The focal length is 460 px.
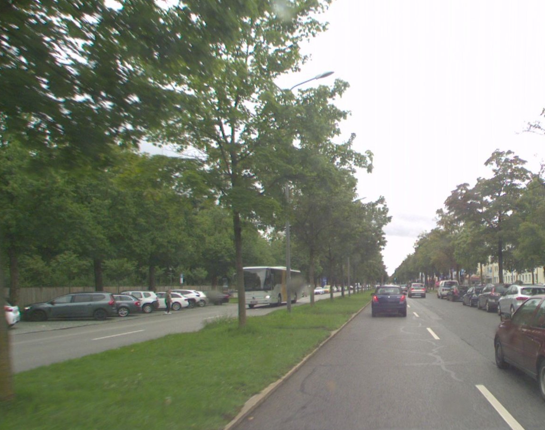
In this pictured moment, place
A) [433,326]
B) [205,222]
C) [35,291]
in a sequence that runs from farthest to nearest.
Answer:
1. [205,222]
2. [35,291]
3. [433,326]

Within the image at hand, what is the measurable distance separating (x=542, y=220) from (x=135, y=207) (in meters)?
27.7

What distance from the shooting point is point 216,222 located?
62489mm

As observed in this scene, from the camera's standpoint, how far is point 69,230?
30.9 metres

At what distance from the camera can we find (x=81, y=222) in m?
30.6

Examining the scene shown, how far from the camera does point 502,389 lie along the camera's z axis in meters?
5.63

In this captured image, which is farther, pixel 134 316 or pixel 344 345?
pixel 134 316

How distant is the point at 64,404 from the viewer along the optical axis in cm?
547

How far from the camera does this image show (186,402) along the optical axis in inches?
209

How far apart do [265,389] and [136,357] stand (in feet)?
14.5

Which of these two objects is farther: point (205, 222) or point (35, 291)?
point (205, 222)

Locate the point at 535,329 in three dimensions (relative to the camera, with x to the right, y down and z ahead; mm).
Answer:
(3591, 1504, 5482)

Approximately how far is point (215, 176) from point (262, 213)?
1458 millimetres

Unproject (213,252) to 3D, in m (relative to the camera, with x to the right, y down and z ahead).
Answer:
(-6.27, 4.43, 56.22)

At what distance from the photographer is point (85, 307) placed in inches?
1133

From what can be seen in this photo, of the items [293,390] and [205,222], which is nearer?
[293,390]

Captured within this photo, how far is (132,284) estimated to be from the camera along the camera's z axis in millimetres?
64589

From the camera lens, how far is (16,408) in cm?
532

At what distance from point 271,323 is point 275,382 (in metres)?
9.46

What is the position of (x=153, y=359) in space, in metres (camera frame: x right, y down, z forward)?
(-2.22, 2.81, 9.34)

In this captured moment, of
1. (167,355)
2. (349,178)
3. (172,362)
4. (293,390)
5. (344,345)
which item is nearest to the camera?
(293,390)

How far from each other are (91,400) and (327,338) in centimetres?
741

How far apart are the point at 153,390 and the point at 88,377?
7.47 ft
